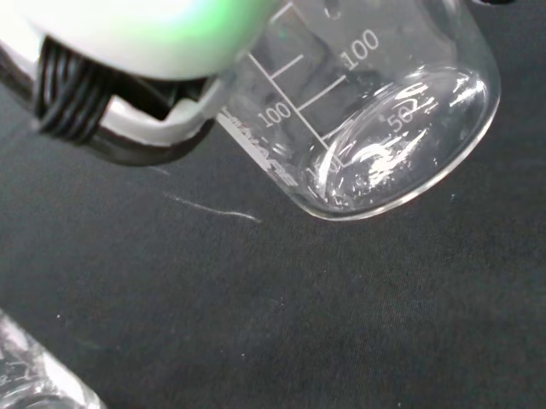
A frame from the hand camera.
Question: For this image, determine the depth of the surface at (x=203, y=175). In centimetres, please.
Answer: about 28.0 cm

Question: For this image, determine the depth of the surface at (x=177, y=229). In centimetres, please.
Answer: about 25.3 cm

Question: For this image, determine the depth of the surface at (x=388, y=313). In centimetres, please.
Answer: about 17.7 cm

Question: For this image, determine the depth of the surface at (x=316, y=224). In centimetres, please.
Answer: about 22.1 cm

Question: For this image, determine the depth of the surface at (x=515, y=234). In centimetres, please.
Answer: about 18.2 cm

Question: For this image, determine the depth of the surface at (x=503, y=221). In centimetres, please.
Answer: about 18.8 cm

